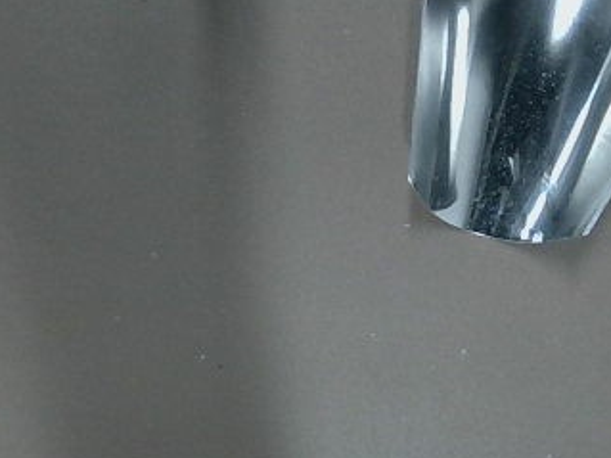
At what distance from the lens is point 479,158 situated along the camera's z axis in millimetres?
319

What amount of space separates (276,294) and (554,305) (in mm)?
108

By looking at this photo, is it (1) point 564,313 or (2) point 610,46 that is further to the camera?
(1) point 564,313

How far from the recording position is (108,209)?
1.142 ft

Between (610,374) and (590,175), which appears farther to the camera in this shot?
(610,374)

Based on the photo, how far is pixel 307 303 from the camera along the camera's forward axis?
345 millimetres

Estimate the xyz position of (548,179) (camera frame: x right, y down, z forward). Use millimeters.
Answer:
(88, -18, 316)

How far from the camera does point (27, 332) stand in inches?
13.94

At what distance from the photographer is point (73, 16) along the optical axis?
1.126ft

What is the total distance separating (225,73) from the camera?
0.341 m

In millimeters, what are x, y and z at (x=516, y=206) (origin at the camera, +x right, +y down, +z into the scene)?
(78, -9, 322)

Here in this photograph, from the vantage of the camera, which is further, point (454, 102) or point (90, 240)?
point (90, 240)

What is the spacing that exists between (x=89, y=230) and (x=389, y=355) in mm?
126

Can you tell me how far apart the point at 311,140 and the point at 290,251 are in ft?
0.143

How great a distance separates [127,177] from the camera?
34.6 cm

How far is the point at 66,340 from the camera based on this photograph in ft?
1.159

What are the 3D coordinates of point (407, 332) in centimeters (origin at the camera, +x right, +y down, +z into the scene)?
(4.0, 4.0, 34.3)

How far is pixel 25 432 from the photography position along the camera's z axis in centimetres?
35.7

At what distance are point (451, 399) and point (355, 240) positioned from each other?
0.073 meters

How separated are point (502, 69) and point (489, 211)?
53 mm

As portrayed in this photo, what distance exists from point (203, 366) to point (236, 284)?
3.5cm
